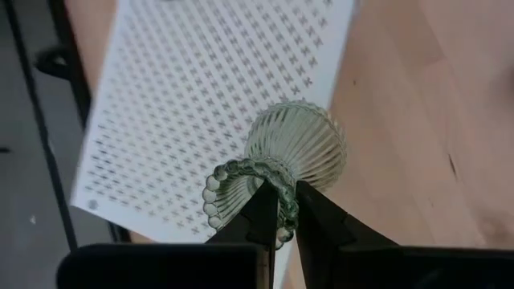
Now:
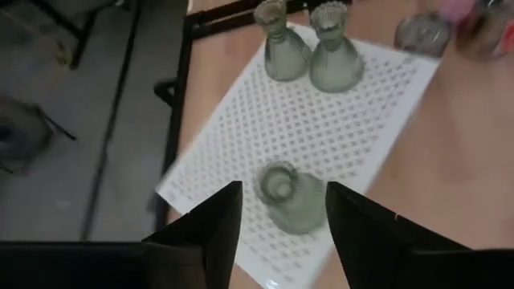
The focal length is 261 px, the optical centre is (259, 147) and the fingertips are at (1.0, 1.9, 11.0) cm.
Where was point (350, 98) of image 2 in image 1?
out of view
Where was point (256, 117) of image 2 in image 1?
[161, 49]
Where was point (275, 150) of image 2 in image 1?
[199, 84]
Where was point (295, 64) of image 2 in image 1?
out of view
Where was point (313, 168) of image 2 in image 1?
[256, 92]
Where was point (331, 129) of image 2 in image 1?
[263, 29]
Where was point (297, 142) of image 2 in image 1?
[226, 63]
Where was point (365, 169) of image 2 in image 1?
[322, 72]
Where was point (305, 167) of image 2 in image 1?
[245, 94]
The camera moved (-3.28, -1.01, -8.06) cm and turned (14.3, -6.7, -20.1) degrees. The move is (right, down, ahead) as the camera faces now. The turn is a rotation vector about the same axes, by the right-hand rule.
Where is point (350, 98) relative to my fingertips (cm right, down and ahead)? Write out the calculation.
Match in image 1: out of view, so can't triangulate
Depth by eye ≈ 31.8 cm
Right of the camera = (x - centre x) · depth / focal length = (350 - 259) · 31.8 / 261 = 11.1 cm
Down from the camera = (y - centre y) · depth / focal length = (98 - 147) · 31.8 / 261 = -6.0 cm
From the fingertips = (right, down, depth) - fingertips = (11.1, -6.0, 31.8) - (1.0, 1.9, 11.0) = (10.1, -7.9, 20.8) cm
Would the fingertips close on that exact spot? no
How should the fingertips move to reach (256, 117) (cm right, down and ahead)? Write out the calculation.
Match in image 1: (161, 49)
Lens distortion: small
Corrected for the turn = (161, 49) rotated by (-14.3, 6.7, 20.1) degrees = (224, 99)
Parallax in x = 224 - 256 = -32 px
Pixels from centre = 224 - 259 = -35 px
Depth = (focal length · move right - pixels from centre · move ahead) / parallax = (261 · (-3.28) - (-35) · (-8.06)) / (-32) = (-856.08 - 282.1) / (-32) = -1138.18 / (-32) = 35.6 cm
Right of the camera = (x - centre x) · depth / focal length = (256 - 259) · 35.6 / 261 = -0.4 cm
Down from the camera = (y - centre y) · depth / focal length = (117 - 147) · 35.6 / 261 = -4.1 cm
From the fingertips = (right, down, depth) - fingertips = (-0.4, -4.1, 35.6) - (1.0, 1.9, 11.0) = (-1.4, -6.0, 24.6) cm
Would the fingertips close on that exact spot? no
